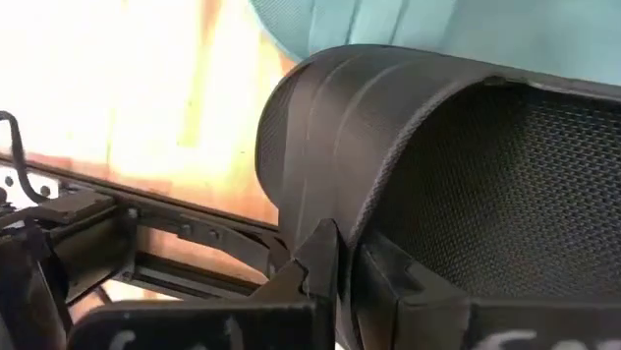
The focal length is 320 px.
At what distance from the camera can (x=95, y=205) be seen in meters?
0.226

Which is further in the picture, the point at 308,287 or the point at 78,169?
the point at 78,169

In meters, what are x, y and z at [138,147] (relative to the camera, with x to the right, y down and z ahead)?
(-0.149, -0.023, 0.274)

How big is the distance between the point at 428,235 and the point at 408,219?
1.3 cm

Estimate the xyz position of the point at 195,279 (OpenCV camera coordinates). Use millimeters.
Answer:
(-105, 96, 289)

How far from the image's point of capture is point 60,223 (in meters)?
0.197

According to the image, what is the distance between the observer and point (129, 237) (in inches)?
9.91

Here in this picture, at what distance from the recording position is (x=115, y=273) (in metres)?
0.249

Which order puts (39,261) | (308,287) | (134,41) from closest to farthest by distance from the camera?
(308,287) < (39,261) < (134,41)

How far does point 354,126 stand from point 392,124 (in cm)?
2.1

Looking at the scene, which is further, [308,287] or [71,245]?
[71,245]

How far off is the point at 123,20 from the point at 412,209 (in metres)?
0.259

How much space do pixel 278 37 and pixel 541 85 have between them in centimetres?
17.1

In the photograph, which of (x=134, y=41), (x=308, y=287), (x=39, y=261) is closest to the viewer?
(x=308, y=287)

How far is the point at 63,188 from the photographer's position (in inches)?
10.90

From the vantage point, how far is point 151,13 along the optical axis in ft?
0.814

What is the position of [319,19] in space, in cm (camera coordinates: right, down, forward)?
(0.6, -10.5, 21.4)

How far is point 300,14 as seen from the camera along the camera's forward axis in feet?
0.709

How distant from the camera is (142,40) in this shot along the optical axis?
25.4 centimetres

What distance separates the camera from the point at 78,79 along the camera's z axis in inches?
10.31

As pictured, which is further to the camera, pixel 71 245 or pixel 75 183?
pixel 75 183

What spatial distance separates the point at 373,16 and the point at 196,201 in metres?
0.204

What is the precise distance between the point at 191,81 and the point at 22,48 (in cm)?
13.9
